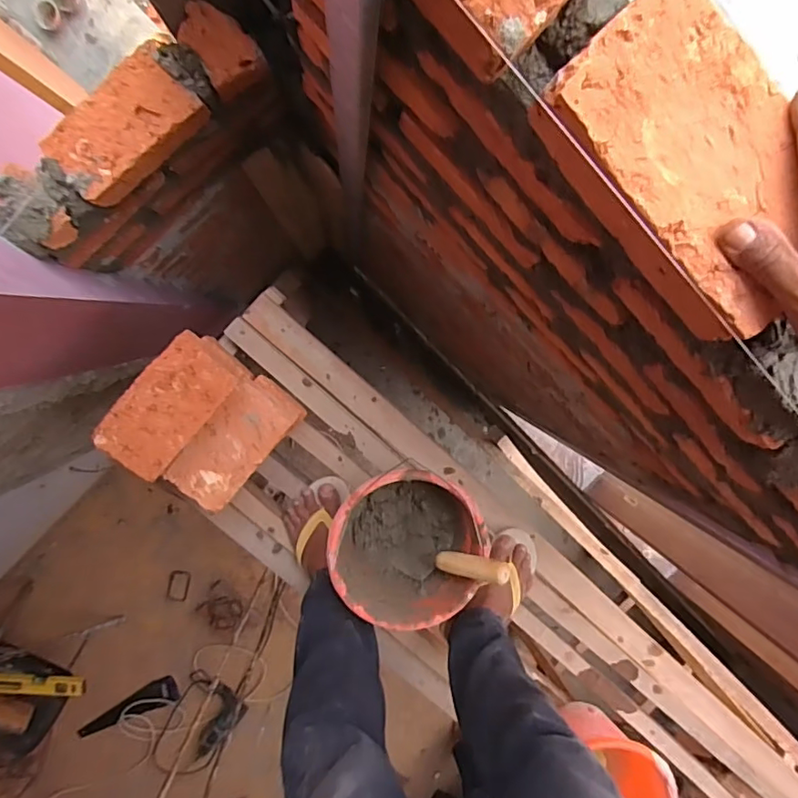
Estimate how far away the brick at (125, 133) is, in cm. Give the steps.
Edges: (42, 154), (161, 43)
Real span ≈ 21.1 cm
Span in the image = √((161 - 42)² + (154 - 43)²) = 163 px
Focal length ≈ 540 px
Distance from the camera = focal length · real span / span in the image = 540 · 21.1 / 163 = 69.9 cm
